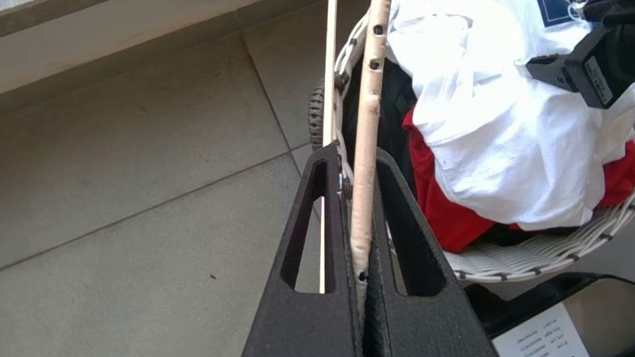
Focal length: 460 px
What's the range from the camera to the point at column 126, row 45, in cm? 70.2 cm
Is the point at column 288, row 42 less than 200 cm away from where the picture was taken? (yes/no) yes
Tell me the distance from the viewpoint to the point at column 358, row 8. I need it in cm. 82.6 cm
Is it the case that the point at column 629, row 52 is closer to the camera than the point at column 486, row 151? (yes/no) yes
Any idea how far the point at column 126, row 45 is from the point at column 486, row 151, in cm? 56.1 cm
